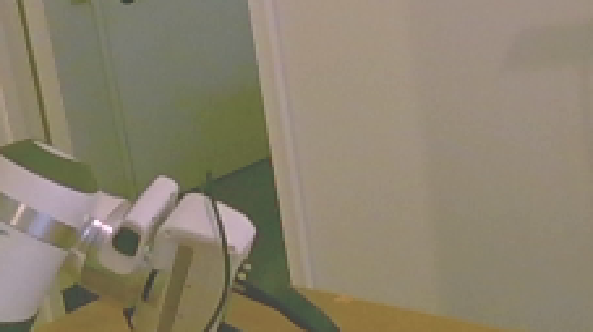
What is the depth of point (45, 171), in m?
0.82
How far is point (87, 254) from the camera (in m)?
0.91
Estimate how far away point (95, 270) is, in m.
0.90
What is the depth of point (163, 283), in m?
0.92
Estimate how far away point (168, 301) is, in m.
0.93
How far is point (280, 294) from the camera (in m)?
0.89
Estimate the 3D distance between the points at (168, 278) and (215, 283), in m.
0.05
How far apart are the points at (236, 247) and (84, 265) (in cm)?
15.3
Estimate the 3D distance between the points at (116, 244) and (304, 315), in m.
0.17
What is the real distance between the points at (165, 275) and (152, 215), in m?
0.07
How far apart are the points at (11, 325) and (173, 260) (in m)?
0.15
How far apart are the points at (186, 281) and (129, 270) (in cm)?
5.1
